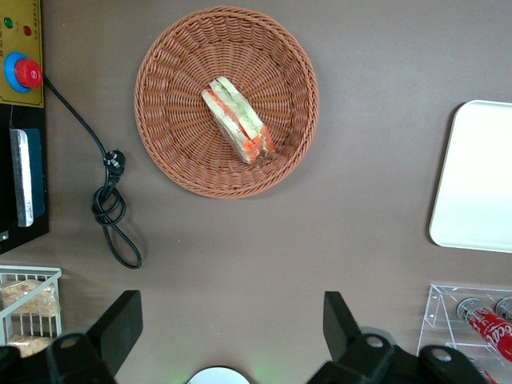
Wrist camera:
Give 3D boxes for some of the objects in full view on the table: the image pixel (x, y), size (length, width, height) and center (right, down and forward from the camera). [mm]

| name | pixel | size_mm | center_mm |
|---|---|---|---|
| black power cord | [109, 208] | [359, 93, 32] | [-273, -36, 557] |

